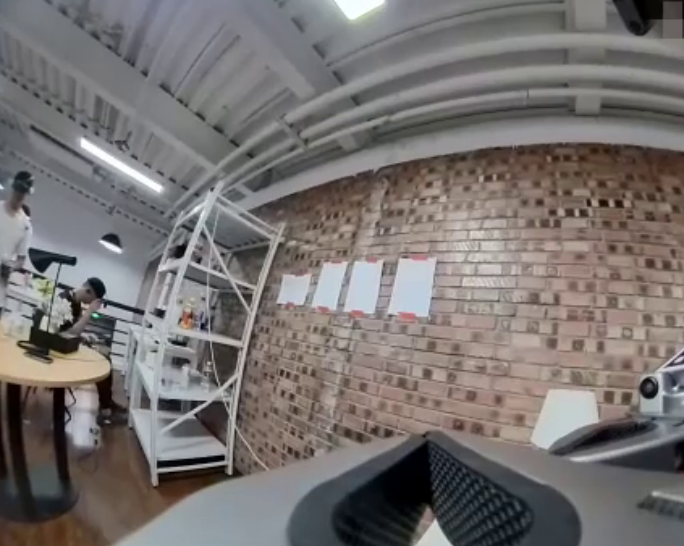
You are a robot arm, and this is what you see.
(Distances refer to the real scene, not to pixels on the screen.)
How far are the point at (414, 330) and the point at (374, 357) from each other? about 24.0cm
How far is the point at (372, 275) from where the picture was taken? about 130.3cm
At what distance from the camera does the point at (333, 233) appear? about 166.4cm
